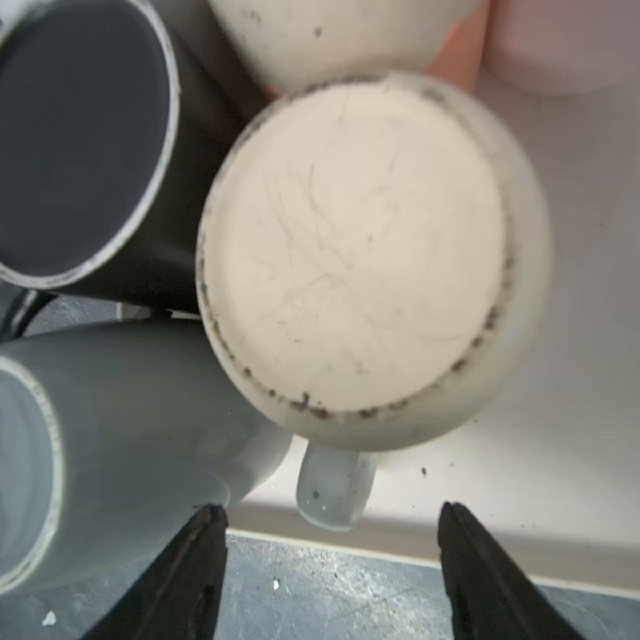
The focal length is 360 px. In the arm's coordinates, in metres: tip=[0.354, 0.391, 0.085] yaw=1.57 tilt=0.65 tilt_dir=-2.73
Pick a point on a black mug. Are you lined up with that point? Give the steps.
Black mug: pixel (100, 125)
Spot straight below the gripper: (341, 502)
Error right in the image ~ -0.050 m
Error up in the image ~ 0.096 m
Image right, in the arm's axes = (cos(yaw), sin(yaw)) = (cos(1.57), sin(1.57)) = (0.001, 1.000)
Image up, in the arm's axes = (-sin(yaw), cos(yaw)) = (-1.000, 0.001)
Move = error right * image right + error up * image up = -0.050 * (0.001, 1.000) + 0.096 * (-1.000, 0.001) = (-0.096, -0.050) m
Goal = tip + move = (0.354, 0.391) + (-0.096, -0.050) = (0.258, 0.341) m
Length of the move = sqrt((-0.096)**2 + (-0.050)**2) = 0.108 m
Lined up (within 0.02 m)? 0.108 >= 0.02, so no
